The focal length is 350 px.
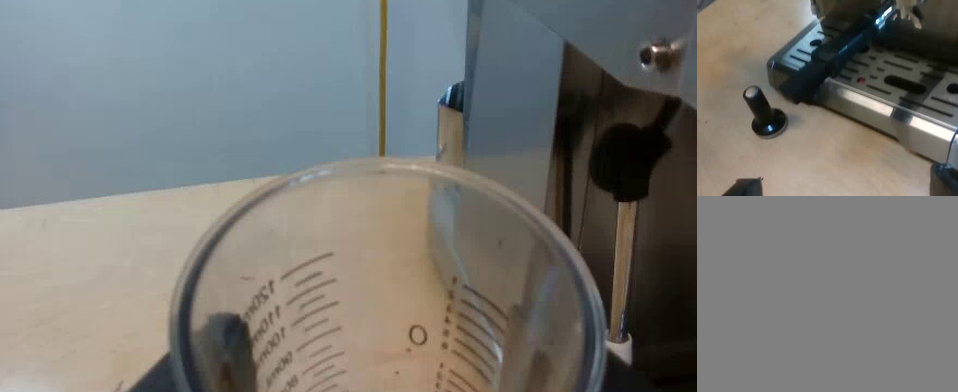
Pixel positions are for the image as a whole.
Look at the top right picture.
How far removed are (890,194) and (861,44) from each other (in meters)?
0.171

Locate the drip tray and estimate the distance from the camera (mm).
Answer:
(904, 120), 397 mm

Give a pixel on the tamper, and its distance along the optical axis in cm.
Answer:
[764, 114], 48.6 cm

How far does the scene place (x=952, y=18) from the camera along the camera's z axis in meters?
0.423

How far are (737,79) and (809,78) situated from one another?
1.050 feet

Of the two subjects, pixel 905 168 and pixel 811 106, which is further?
pixel 811 106

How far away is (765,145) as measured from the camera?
493 mm

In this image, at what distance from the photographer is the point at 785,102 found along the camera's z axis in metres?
0.544

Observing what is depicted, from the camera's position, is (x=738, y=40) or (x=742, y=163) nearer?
(x=742, y=163)

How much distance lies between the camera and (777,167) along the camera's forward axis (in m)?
0.460

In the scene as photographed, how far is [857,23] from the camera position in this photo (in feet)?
1.178

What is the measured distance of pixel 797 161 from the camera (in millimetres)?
460

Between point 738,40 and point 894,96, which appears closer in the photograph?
point 894,96

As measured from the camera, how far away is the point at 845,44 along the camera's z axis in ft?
1.119

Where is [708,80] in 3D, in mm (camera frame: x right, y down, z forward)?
(-207, -30, 631)

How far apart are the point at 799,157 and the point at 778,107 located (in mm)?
107

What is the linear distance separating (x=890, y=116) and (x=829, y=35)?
190 millimetres

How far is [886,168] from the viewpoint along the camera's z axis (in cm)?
41.9

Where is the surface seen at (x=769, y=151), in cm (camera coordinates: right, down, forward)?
(-7.8, 7.2, 48.3)
